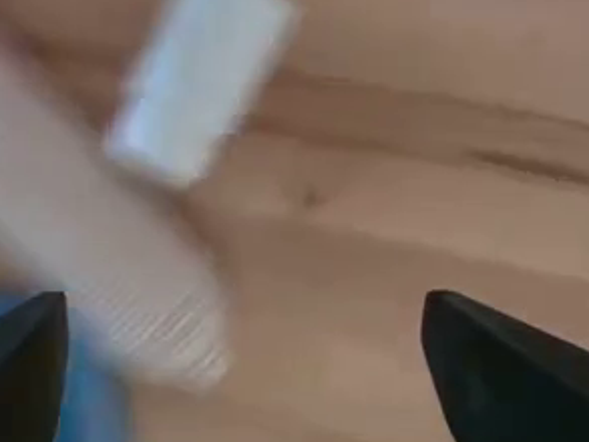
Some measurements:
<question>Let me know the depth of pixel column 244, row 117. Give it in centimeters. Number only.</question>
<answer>24.5</answer>
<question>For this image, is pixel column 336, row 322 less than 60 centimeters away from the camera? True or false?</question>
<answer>True</answer>
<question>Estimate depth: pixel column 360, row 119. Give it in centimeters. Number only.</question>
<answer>24.7</answer>
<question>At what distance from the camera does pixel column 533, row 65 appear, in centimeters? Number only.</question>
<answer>24.4</answer>
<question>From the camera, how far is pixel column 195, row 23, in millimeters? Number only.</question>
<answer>204</answer>
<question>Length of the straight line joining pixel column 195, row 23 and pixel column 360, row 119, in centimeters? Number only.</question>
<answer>7.4</answer>
